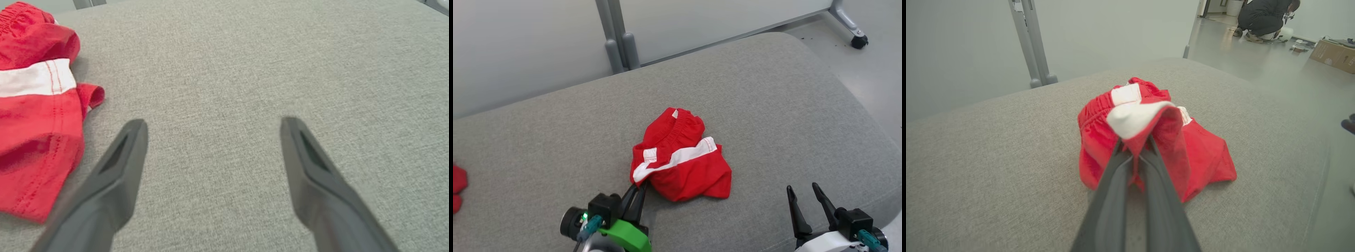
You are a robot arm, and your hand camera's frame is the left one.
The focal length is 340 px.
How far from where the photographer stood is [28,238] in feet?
0.60

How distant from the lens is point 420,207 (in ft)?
0.63

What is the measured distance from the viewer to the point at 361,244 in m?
0.07

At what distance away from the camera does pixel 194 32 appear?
1.083ft

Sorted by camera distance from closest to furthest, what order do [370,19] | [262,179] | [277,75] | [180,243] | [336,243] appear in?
[336,243]
[180,243]
[262,179]
[277,75]
[370,19]

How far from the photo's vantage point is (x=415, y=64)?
0.914 ft

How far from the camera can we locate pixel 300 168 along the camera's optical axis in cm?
9.2

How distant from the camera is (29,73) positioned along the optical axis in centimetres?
23.7

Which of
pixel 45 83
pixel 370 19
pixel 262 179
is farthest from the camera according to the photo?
pixel 370 19

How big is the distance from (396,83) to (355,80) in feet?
0.10

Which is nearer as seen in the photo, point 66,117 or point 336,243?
point 336,243

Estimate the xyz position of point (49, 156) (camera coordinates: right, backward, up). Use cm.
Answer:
(-10.6, -19.8, -1.9)

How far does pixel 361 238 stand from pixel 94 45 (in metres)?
0.31

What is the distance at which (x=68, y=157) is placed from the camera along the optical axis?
19.9cm

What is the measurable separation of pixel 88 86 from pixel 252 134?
0.13 meters

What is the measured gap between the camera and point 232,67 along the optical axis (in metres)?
0.28

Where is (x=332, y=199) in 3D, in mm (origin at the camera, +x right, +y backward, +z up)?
(25, -82, -17)

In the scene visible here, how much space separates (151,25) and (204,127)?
0.565 feet

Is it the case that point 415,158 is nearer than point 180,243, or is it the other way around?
point 180,243

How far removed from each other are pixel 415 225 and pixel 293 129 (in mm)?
125

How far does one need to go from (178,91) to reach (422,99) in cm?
17.8

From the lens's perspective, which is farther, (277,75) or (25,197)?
(277,75)

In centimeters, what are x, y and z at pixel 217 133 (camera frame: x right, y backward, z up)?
(-0.5, -22.9, -0.5)
